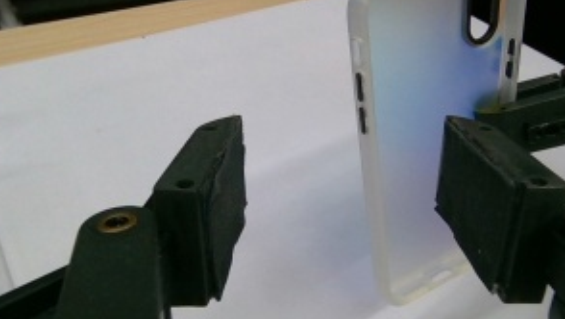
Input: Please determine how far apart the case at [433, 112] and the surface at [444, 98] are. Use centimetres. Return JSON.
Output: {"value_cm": 0.7}
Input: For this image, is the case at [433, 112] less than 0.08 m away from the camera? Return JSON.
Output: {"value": false}
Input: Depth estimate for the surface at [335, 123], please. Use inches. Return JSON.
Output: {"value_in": 13.4}
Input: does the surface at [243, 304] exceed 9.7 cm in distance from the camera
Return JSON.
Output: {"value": true}
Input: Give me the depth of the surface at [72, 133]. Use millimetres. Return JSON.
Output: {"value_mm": 303}
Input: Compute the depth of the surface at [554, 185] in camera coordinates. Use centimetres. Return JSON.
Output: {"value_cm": 6.8}
